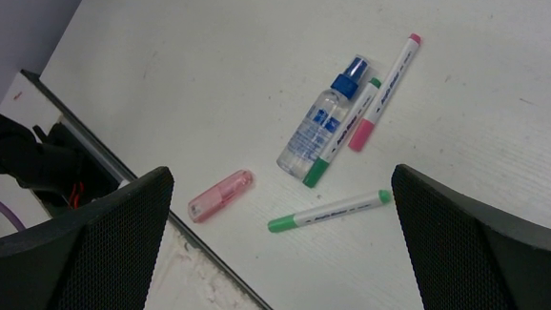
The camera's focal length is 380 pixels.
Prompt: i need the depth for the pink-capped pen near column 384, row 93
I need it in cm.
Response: 34.7 centimetres.

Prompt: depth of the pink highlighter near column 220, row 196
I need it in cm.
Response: 40.4 centimetres.

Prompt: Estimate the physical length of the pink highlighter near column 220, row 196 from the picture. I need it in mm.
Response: 87 millimetres.

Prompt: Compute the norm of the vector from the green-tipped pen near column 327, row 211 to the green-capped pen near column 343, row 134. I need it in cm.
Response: 7.2 centimetres.

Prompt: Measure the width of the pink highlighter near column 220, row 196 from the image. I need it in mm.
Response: 25 millimetres.

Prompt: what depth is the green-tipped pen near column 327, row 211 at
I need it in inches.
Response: 13.5 inches.

